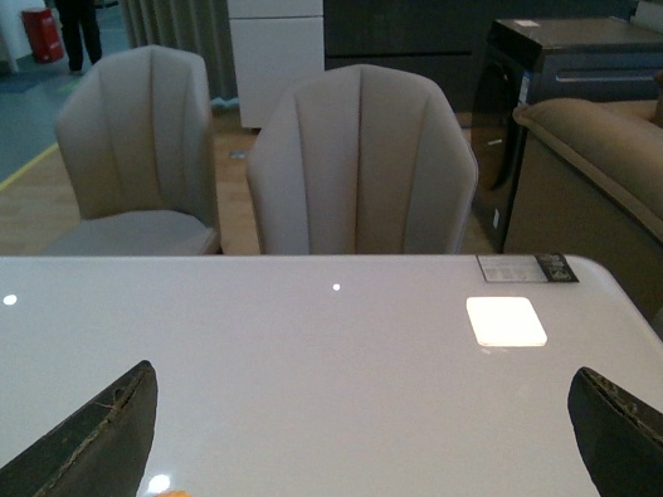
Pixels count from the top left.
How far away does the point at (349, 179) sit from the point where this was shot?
104.9 centimetres
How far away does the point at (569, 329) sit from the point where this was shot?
66.8 centimetres
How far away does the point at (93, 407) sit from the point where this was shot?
8.1 centimetres
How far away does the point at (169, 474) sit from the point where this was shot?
46.5 centimetres
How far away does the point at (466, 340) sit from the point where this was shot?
64.9 centimetres
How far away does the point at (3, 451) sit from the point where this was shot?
48.7 centimetres
